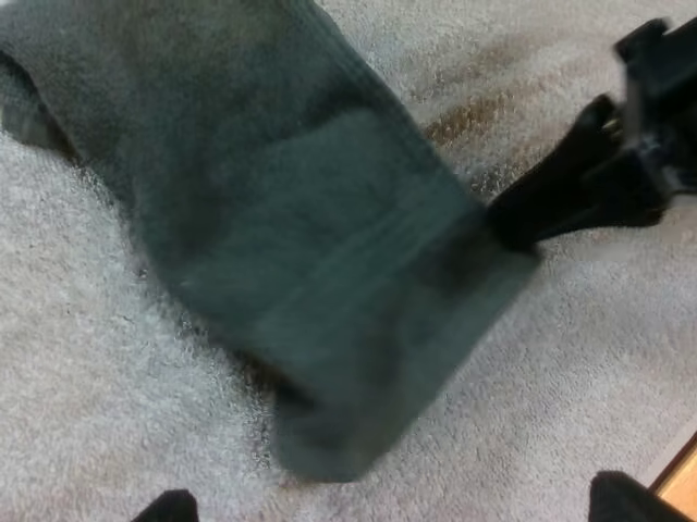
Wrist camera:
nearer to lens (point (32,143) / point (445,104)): point (32,143)
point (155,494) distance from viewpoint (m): 0.254
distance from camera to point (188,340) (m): 0.279
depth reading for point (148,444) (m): 0.259
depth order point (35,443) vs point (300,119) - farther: point (300,119)
